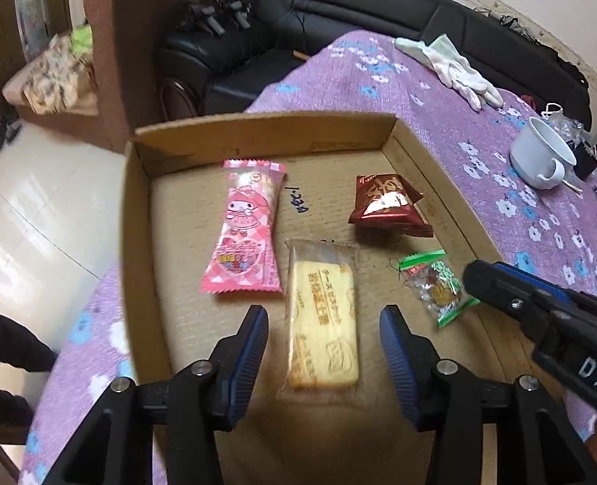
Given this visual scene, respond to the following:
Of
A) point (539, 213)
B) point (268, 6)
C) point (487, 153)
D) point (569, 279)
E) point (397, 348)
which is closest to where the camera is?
point (397, 348)

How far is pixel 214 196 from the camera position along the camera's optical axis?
0.602ft

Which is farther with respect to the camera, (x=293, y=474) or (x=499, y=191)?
(x=499, y=191)

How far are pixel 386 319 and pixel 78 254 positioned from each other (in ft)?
4.228

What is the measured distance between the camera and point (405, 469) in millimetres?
113

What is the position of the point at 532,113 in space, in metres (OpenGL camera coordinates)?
(0.460, 0.259, -0.382)

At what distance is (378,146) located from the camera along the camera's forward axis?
0.235 metres

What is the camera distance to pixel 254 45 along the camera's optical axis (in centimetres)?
102.5

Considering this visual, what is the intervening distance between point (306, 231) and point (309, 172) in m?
0.053

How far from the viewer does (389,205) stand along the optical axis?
168mm

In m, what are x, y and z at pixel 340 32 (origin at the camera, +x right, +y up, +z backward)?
(0.169, 0.946, -1.029)

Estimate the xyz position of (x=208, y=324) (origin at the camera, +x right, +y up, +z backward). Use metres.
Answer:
(-0.048, -0.043, -0.143)

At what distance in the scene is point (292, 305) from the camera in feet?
0.468

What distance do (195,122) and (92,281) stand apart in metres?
1.083

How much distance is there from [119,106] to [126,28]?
347 mm

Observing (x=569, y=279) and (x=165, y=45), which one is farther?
(x=165, y=45)

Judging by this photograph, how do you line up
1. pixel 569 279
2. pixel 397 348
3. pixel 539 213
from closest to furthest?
pixel 397 348, pixel 569 279, pixel 539 213

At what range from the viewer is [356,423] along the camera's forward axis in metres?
0.126

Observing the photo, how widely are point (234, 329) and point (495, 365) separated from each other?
0.173 m

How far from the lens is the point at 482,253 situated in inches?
6.59

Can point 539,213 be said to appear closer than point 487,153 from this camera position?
Yes

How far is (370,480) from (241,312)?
11.8 centimetres

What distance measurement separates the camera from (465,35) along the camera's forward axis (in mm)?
874
